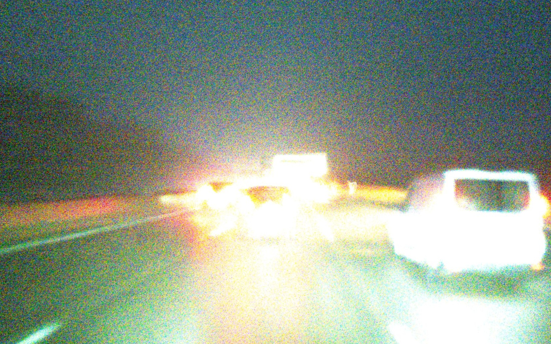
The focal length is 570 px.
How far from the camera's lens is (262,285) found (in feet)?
29.1

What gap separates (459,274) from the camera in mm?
7682

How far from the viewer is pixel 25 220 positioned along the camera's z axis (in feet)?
56.3

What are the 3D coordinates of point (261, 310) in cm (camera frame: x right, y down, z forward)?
(-18, 165, 719)

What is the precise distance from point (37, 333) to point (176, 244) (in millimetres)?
9076

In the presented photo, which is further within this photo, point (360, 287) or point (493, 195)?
point (360, 287)

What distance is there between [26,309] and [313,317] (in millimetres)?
3554

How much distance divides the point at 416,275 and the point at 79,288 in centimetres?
562

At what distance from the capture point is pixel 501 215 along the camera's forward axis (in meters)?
7.54

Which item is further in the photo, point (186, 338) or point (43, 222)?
point (43, 222)

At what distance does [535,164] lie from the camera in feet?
25.1

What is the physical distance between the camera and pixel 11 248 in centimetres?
1348

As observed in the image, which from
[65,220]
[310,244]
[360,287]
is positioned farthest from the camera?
[65,220]

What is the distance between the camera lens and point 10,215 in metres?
16.4

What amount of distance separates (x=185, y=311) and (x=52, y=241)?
959 cm

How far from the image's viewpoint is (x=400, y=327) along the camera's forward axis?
6227 mm

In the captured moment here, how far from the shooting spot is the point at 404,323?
6.38 m

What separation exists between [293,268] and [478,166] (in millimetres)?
4021

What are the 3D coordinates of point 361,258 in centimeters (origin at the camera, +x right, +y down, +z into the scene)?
(185, 177, 1223)

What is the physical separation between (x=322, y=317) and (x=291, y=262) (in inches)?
177

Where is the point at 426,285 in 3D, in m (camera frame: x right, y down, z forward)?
(2.41, 1.72, 9.01)

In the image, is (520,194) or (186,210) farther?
(186,210)

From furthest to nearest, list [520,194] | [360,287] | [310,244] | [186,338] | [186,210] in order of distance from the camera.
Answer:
[186,210], [310,244], [360,287], [520,194], [186,338]
